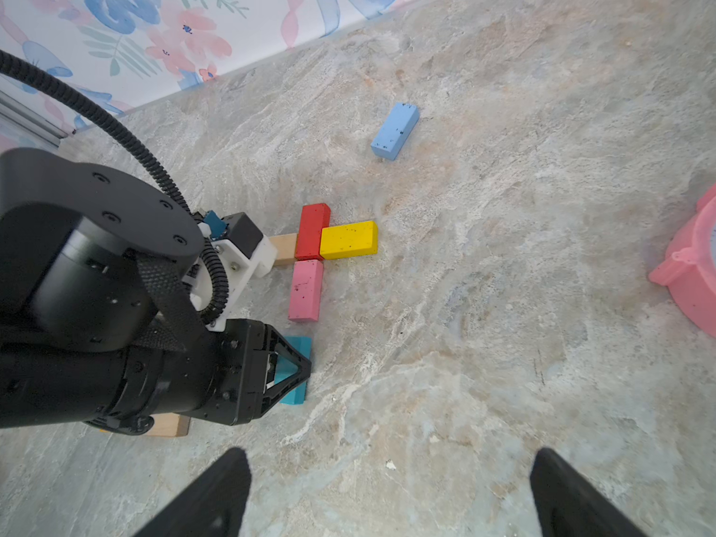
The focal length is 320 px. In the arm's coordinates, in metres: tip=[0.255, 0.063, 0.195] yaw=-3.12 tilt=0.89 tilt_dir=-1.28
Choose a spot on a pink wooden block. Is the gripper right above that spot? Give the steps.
Pink wooden block: pixel (305, 290)
Spot straight below the gripper: (465, 438)
Offset right in the picture ≈ -0.153 m
Offset up in the picture ≈ 0.129 m
Picture right, in the arm's axes = (cos(yaw), sin(yaw)) = (cos(-3.12), sin(-3.12)) = (-1.000, -0.022)
Picture up, in the arm's axes = (-sin(yaw), cos(yaw)) = (0.022, -1.000)
Move = offset right * picture right + offset up * picture up = -0.153 * (-1.000, -0.022) + 0.129 * (0.022, -1.000) = (0.156, -0.126) m
Goal = tip + move = (0.255, 0.063) + (0.156, -0.126) = (0.411, -0.063) m
Length of the move = sqrt(0.156^2 + (-0.126)^2) = 0.201 m
Lined up (within 0.02 m)? 0.201 >= 0.02, so no
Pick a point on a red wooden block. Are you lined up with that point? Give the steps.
Red wooden block: pixel (312, 230)
Spot straight below the gripper: (465, 438)
Offset right in the picture ≈ -0.152 m
Offset up in the picture ≈ 0.195 m
Picture right, in the arm's axes = (cos(yaw), sin(yaw)) = (cos(-3.12), sin(-3.12)) = (-1.000, -0.022)
Picture up, in the arm's axes = (-sin(yaw), cos(yaw)) = (0.022, -1.000)
Move = offset right * picture right + offset up * picture up = -0.152 * (-1.000, -0.022) + 0.195 * (0.022, -1.000) = (0.156, -0.192) m
Goal = tip + move = (0.255, 0.063) + (0.156, -0.192) = (0.411, -0.129) m
Length of the move = sqrt(0.156^2 + (-0.192)^2) = 0.247 m
Lined up (within 0.02 m)? 0.247 >= 0.02, so no
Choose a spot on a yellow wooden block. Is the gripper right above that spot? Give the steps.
Yellow wooden block: pixel (349, 240)
Spot straight below the gripper: (465, 438)
Offset right in the picture ≈ -0.105 m
Offset up in the picture ≈ 0.177 m
Picture right, in the arm's axes = (cos(yaw), sin(yaw)) = (cos(-3.12), sin(-3.12)) = (-1.000, -0.022)
Picture up, in the arm's axes = (-sin(yaw), cos(yaw)) = (0.022, -1.000)
Move = offset right * picture right + offset up * picture up = -0.105 * (-1.000, -0.022) + 0.177 * (0.022, -1.000) = (0.109, -0.175) m
Goal = tip + move = (0.255, 0.063) + (0.109, -0.175) = (0.364, -0.112) m
Length of the move = sqrt(0.109^2 + (-0.175)^2) = 0.206 m
Lined up (within 0.02 m)? 0.206 >= 0.02, so no
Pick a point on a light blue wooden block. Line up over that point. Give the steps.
Light blue wooden block: pixel (395, 131)
Spot straight below the gripper: (465, 438)
Offset right in the picture ≈ -0.055 m
Offset up in the picture ≈ 0.298 m
Picture right, in the arm's axes = (cos(yaw), sin(yaw)) = (cos(-3.12), sin(-3.12)) = (-1.000, -0.022)
Picture up, in the arm's axes = (-sin(yaw), cos(yaw)) = (0.022, -1.000)
Move = offset right * picture right + offset up * picture up = -0.055 * (-1.000, -0.022) + 0.298 * (0.022, -1.000) = (0.062, -0.297) m
Goal = tip + move = (0.255, 0.063) + (0.062, -0.297) = (0.317, -0.234) m
Length of the move = sqrt(0.062^2 + (-0.297)^2) = 0.303 m
Lined up to begin with (within 0.02 m)? 0.303 >= 0.02, so no
